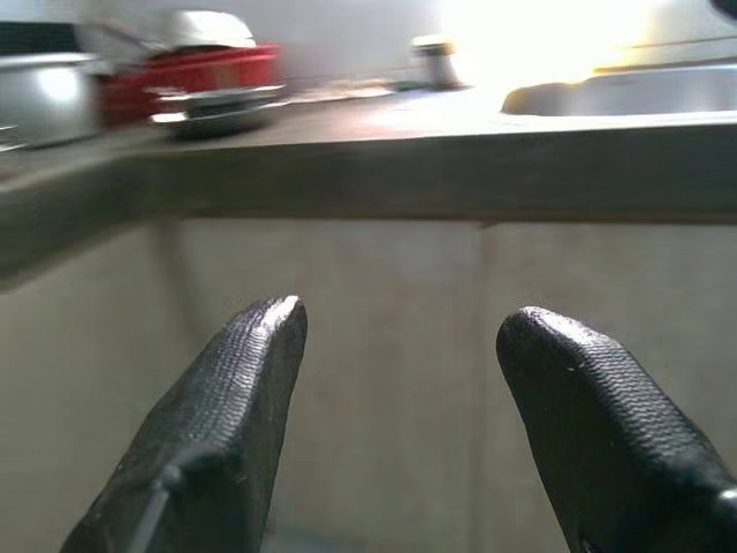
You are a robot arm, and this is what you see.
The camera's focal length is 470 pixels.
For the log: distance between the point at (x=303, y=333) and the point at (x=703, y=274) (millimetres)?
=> 456
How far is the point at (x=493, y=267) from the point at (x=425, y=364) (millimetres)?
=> 162
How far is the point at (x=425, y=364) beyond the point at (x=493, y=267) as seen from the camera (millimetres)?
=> 95
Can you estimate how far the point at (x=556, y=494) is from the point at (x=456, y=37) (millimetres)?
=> 962
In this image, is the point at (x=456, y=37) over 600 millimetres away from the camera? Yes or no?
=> yes
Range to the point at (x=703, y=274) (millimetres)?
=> 429
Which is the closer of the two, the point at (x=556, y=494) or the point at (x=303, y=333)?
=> point at (x=556, y=494)
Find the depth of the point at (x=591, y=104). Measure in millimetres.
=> 826
